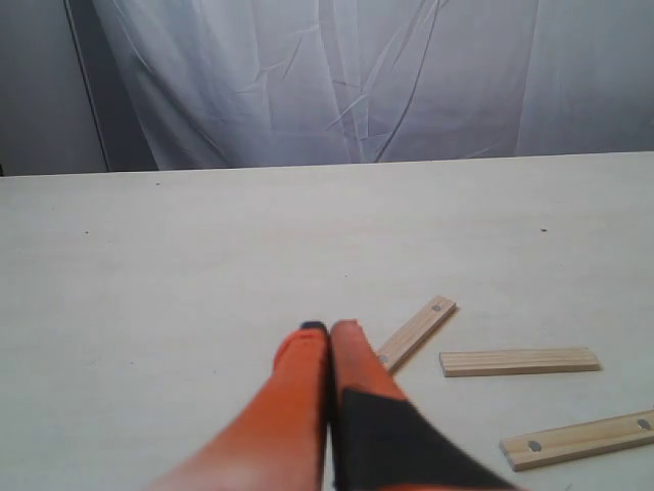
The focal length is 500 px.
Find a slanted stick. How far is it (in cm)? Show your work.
Position in the image: (417, 332)
Edges: (406, 321), (425, 340)
Size in the image = sqrt((425 - 406)**2 + (340 - 321)**2) = 27 px
Actual size ~ 2.3 cm
Depth = focal length * actual size / size in the image = 500 * 2.3 / 27 = 42.6 cm
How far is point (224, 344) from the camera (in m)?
0.400
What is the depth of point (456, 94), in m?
0.812
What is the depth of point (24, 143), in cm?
92.3
